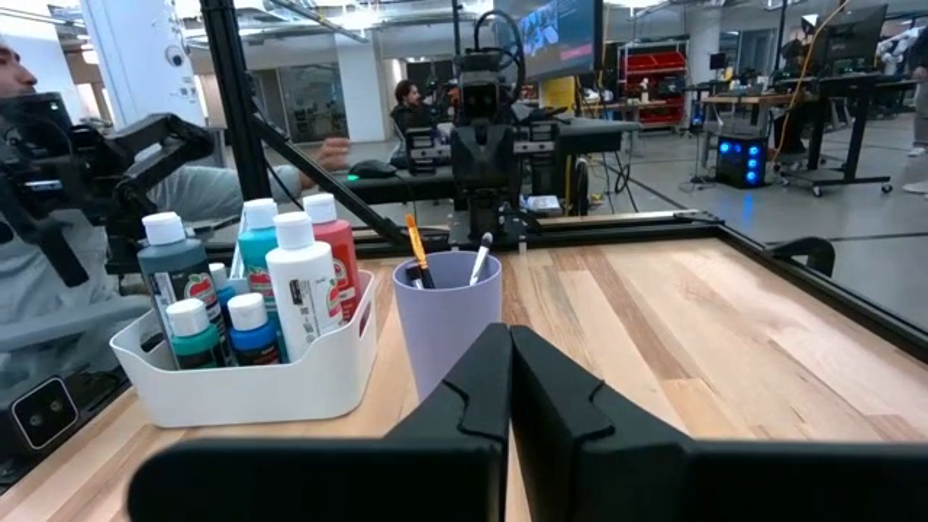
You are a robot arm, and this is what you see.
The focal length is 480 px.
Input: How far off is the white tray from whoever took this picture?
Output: 0.375 meters
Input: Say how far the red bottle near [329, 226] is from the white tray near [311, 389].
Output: 0.139 meters
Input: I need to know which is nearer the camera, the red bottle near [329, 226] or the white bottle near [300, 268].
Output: the white bottle
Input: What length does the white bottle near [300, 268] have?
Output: 0.099 meters
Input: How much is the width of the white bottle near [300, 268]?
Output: 0.047 meters
